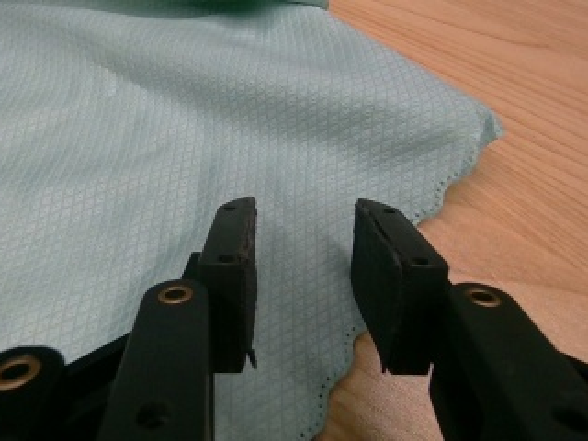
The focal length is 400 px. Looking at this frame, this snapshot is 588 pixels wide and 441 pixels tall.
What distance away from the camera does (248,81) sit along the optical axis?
12.4 cm

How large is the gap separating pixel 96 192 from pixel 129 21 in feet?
0.264

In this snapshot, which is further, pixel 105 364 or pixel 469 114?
pixel 469 114

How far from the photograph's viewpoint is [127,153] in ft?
0.382

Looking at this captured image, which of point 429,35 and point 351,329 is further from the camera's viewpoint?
point 429,35

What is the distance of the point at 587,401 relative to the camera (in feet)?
0.164

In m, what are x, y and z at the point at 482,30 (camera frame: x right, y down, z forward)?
(0.081, -0.082, 0.175)

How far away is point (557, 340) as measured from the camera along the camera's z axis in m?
0.107

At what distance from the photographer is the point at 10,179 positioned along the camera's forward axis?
0.108 m

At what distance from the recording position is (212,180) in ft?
0.367

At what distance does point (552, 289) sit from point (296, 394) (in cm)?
8.0

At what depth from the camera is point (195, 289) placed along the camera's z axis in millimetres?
68

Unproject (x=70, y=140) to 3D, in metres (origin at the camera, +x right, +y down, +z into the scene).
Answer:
(-0.069, -0.025, 0.119)

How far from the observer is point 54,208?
0.333 feet

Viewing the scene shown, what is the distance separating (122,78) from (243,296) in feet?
0.350

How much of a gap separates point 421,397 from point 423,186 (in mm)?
54

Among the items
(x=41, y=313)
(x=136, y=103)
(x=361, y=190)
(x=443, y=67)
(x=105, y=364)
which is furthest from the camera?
(x=443, y=67)

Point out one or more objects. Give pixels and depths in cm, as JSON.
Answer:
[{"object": "cloth", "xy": [113, 149], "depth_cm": 11.7}]
